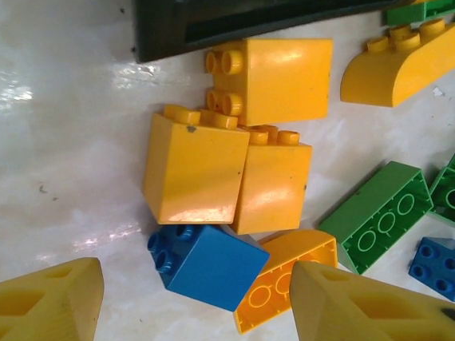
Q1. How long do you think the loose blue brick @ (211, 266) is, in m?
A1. roughly 0.051 meters

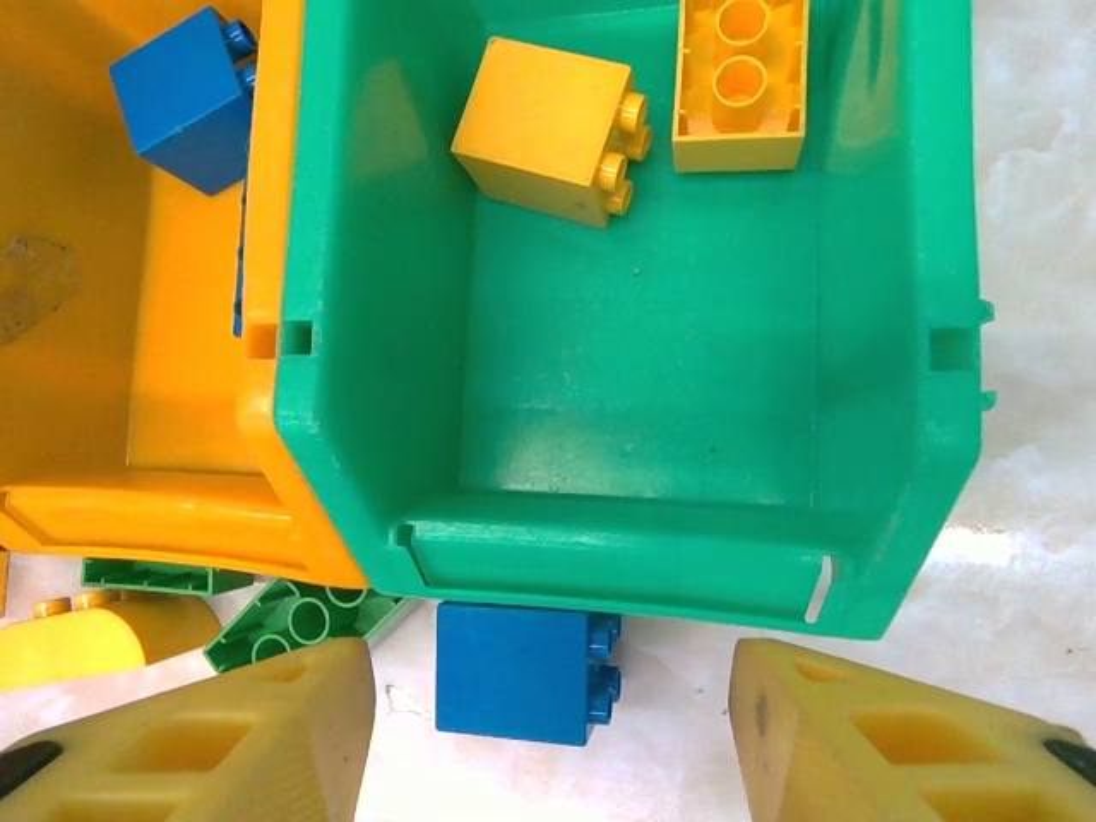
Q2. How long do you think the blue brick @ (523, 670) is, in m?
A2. roughly 0.048 meters

